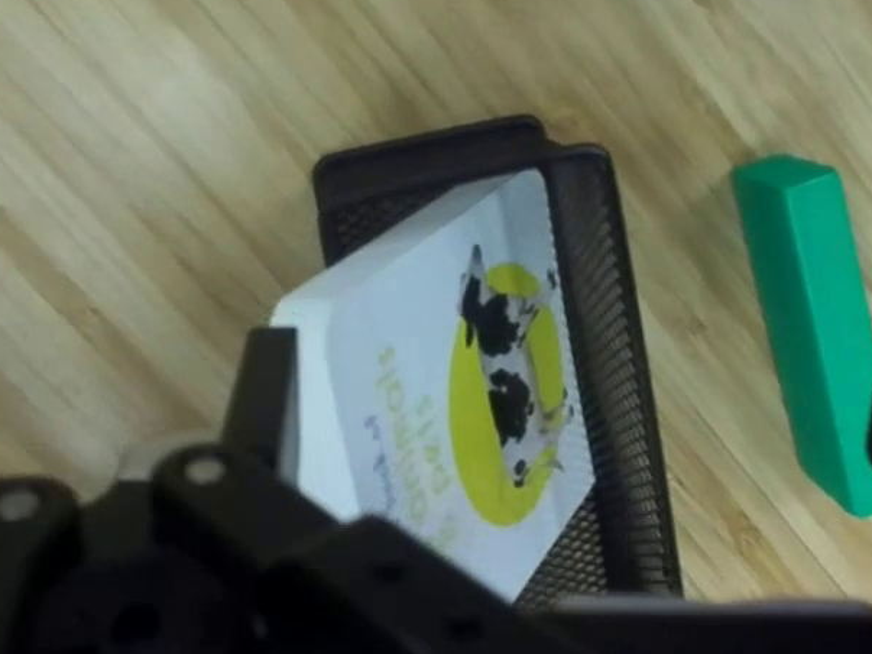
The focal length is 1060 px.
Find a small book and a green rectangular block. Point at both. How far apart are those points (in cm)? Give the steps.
Small book: at (437, 444), depth: about 21.0 cm
Green rectangular block: at (791, 198), depth: about 24.8 cm
Difference in the image plane: about 9.8 cm
Depth difference = 24.8 - 21.0 = 3.8 cm
Total distance = sqrt(difference in the image plane^2 + depth difference^2) = sqrt(9.8^2 + 3.8^2) = 10.5 cm
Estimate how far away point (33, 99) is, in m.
0.248
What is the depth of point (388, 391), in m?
0.195
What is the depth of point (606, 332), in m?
0.263
